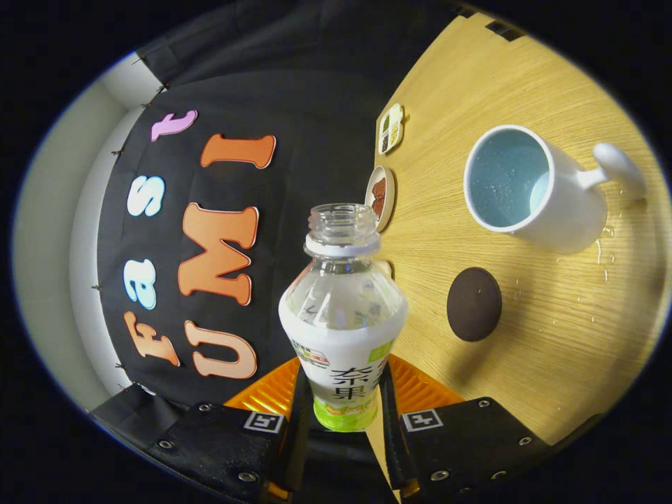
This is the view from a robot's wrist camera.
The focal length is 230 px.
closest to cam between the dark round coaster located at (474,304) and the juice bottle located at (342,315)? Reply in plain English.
The juice bottle, it seems.
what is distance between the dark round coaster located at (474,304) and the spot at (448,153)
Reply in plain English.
It comes to 274 millimetres.
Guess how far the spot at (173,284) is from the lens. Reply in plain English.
Roughly 704 millimetres.
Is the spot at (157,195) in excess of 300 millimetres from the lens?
yes
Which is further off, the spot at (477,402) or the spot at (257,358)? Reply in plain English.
It's the spot at (257,358).
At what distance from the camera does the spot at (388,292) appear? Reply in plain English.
Depth: 90 millimetres.
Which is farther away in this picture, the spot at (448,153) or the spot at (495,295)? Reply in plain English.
Probably the spot at (448,153).
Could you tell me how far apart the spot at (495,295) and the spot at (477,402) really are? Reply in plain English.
190 millimetres or so.
